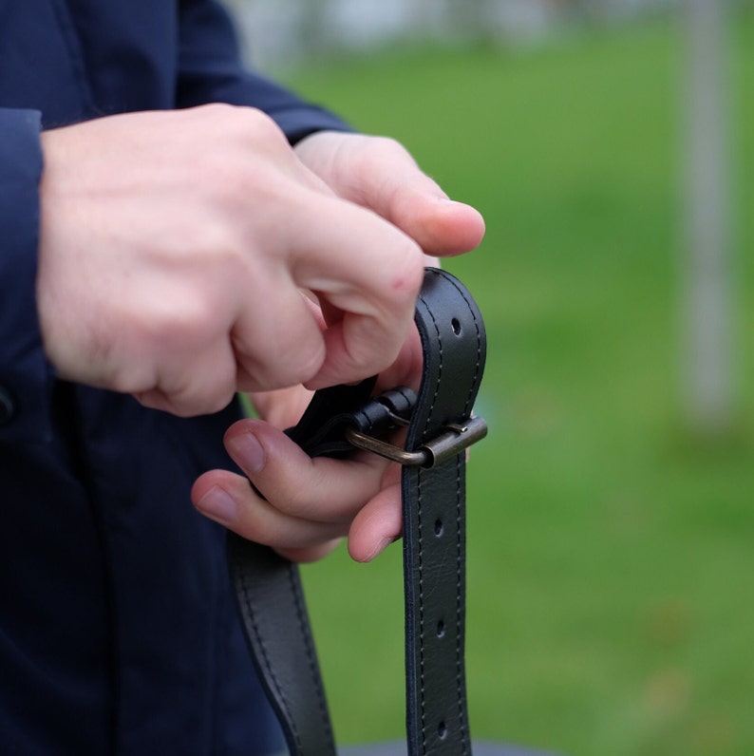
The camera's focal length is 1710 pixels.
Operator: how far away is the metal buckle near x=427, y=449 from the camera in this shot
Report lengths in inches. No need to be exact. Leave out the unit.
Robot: 20
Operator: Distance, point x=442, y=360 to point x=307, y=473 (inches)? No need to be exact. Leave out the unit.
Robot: 2
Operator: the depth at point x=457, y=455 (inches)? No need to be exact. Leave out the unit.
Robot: 20
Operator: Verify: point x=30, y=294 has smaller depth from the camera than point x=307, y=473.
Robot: Yes.
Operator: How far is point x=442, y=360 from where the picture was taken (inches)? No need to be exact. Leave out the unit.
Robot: 20
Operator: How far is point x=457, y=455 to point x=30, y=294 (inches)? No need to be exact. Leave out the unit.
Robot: 6
